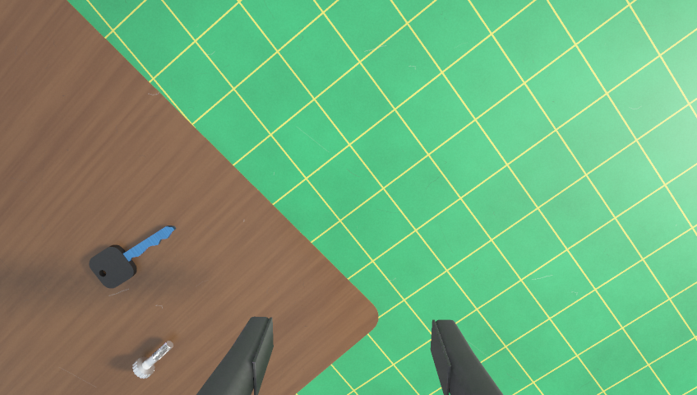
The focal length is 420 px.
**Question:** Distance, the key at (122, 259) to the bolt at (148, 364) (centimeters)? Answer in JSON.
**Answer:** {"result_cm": 6.3}

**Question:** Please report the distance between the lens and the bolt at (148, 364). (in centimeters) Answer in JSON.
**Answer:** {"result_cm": 24.1}

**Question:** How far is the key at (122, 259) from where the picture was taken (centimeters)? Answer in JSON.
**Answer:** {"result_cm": 23.2}

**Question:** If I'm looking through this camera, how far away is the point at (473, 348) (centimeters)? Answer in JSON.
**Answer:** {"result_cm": 24.3}

